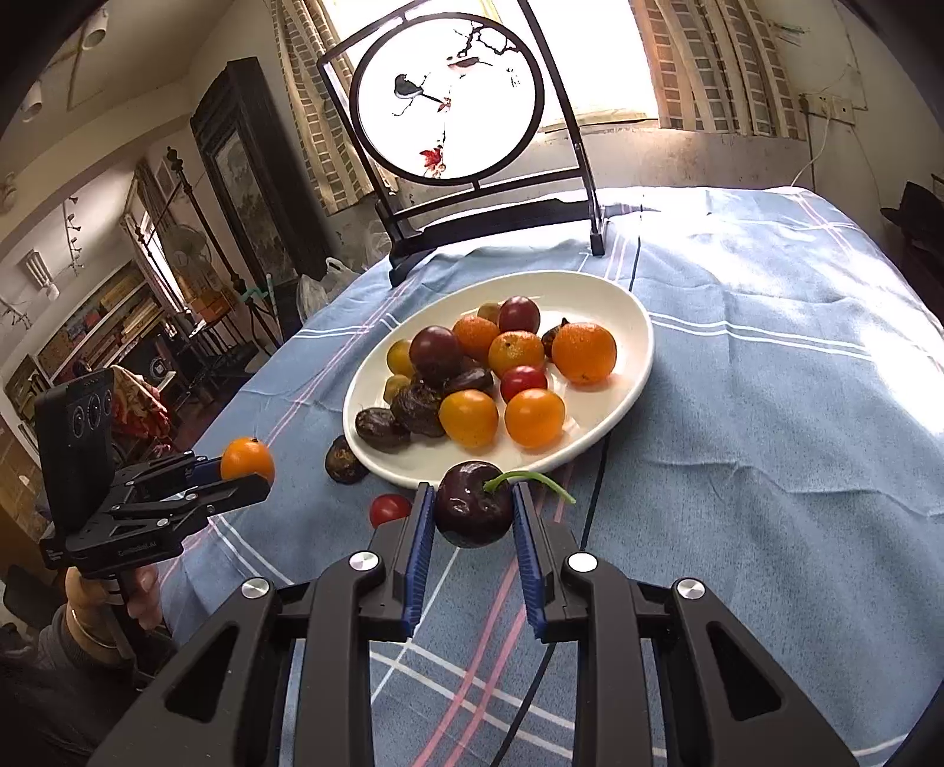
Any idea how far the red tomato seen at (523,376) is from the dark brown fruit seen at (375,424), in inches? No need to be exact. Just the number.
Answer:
4
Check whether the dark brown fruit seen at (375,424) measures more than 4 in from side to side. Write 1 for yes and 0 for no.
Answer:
0
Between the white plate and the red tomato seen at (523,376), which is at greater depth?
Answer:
white plate
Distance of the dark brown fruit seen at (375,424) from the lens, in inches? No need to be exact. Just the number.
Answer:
10
